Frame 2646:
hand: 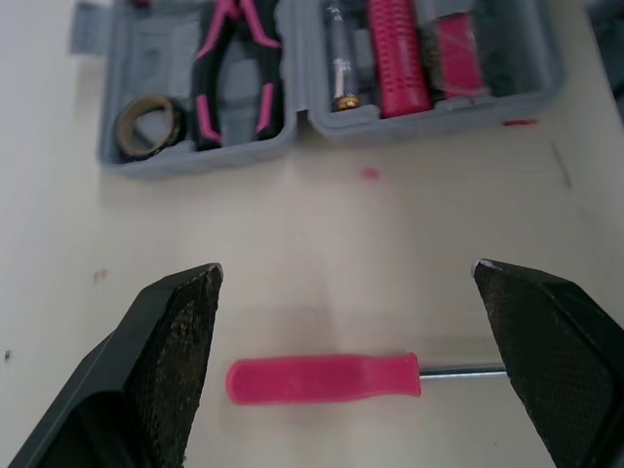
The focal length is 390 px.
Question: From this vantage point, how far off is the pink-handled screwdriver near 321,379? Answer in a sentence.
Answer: In this image, the depth of the pink-handled screwdriver near 321,379 is roughly 0.160 meters.

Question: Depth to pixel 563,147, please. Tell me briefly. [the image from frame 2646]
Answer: Pixel 563,147 lies at roughly 0.179 meters from the camera.

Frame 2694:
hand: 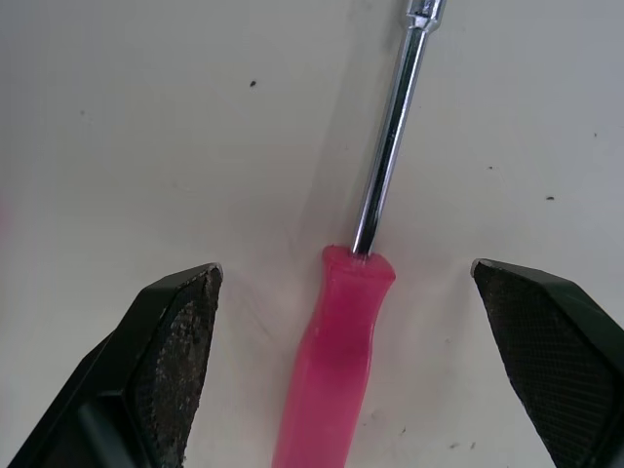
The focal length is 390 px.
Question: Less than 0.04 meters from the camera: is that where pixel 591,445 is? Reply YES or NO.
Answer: NO

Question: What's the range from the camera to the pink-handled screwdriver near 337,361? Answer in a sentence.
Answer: The range from the camera to the pink-handled screwdriver near 337,361 is 0.102 meters.

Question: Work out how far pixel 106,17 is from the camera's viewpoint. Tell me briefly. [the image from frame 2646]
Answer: The range from the camera to pixel 106,17 is 0.236 meters.

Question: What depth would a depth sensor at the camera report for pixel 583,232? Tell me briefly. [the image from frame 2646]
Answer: The depth at pixel 583,232 is 0.168 meters.

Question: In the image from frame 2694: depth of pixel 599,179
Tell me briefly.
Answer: Pixel 599,179 appears at a camera distance of 0.099 meters.

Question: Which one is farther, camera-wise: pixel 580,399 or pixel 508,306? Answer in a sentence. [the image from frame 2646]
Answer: Of pixel 580,399 and pixel 508,306, the camera is farther from pixel 508,306.

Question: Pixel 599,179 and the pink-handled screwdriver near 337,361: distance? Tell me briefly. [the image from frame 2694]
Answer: Pixel 599,179 and the pink-handled screwdriver near 337,361 are 0.084 meters apart.

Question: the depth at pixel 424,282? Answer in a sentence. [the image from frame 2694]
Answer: Seen from the camera, pixel 424,282 lies at a depth of 0.104 meters.

